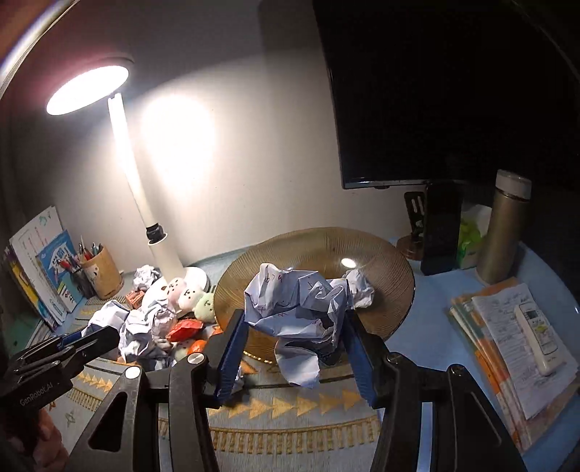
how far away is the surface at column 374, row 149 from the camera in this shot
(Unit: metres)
0.271 metres
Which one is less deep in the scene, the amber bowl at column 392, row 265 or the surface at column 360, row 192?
the amber bowl at column 392, row 265
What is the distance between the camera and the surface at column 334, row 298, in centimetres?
11.2 centimetres
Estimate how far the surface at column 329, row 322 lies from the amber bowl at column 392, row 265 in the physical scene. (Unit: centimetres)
23.5 centimetres
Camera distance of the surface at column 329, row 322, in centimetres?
11.0 centimetres
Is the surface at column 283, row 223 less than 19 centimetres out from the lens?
no
